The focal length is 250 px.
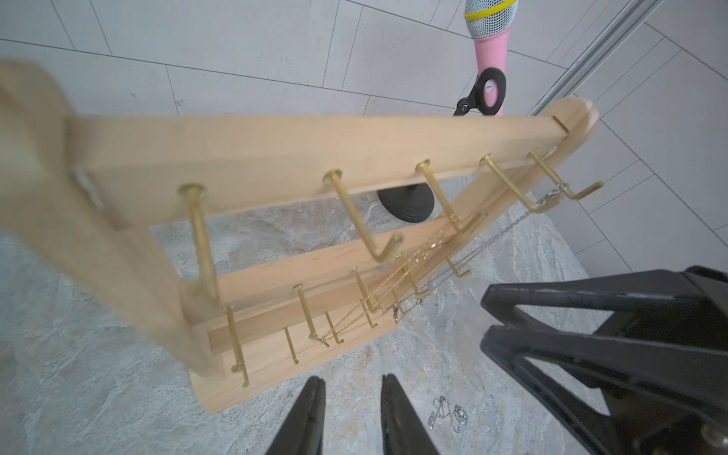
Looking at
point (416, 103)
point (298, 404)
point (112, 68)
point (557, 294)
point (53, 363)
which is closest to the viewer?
point (298, 404)

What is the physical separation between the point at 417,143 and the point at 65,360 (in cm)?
34.4

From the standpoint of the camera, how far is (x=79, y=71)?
1.170ft

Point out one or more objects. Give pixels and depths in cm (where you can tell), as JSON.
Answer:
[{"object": "desk", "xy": [78, 394], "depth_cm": 22.2}, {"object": "stand", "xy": [315, 146], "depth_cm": 7.2}, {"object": "loose chain", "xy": [449, 413]}]

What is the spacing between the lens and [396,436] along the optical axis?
0.209 ft

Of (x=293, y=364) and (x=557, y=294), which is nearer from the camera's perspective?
(x=557, y=294)

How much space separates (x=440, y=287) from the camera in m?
0.400

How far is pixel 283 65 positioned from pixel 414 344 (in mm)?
446

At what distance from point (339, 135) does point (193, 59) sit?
1.437ft

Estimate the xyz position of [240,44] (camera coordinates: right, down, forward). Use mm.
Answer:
(-166, -267, 374)

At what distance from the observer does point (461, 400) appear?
1.059 feet

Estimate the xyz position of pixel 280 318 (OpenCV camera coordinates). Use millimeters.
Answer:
(-64, 65, 220)

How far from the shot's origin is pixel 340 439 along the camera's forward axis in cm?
26.4

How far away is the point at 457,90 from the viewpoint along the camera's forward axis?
1.731 feet

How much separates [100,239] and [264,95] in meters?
0.459

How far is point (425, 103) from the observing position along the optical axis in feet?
1.756

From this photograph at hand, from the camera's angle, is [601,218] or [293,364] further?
[601,218]

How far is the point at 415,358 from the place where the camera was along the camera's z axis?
33.1 centimetres
